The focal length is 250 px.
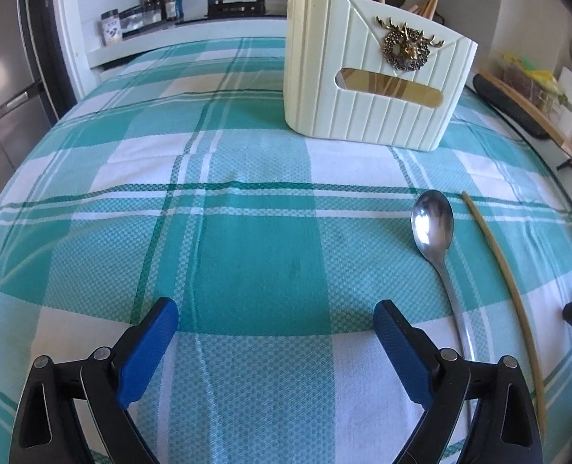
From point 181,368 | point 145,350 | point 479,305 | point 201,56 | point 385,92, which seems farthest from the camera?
point 201,56

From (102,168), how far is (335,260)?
0.664ft

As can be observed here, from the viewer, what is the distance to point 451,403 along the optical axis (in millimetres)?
44

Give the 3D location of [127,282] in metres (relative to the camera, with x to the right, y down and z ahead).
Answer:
(-0.086, 0.028, 0.115)

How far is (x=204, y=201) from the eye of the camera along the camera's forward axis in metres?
0.152

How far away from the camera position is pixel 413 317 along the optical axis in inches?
4.54

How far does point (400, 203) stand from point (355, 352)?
10.8cm

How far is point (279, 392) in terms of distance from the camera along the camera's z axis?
0.301 feet

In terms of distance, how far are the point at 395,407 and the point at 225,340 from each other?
0.287 ft

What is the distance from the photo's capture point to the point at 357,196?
164 mm

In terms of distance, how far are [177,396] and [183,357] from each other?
19 mm

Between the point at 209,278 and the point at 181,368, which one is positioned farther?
the point at 209,278

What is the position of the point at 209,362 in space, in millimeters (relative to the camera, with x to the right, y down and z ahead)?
(-34, 59, 97)

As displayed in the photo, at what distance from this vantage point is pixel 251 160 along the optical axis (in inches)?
7.00

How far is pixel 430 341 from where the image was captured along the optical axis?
0.241 feet

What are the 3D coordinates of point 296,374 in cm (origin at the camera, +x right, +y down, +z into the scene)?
(0.5, 6.3, 9.7)

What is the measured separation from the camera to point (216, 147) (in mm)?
186

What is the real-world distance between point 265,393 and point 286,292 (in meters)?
0.051

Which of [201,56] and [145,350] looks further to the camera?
[201,56]

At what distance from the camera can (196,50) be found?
407mm

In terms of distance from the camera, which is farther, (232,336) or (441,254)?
(441,254)

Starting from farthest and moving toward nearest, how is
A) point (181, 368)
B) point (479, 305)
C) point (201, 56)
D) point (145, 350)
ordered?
point (201, 56) > point (479, 305) > point (181, 368) > point (145, 350)

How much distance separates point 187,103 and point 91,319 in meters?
0.238
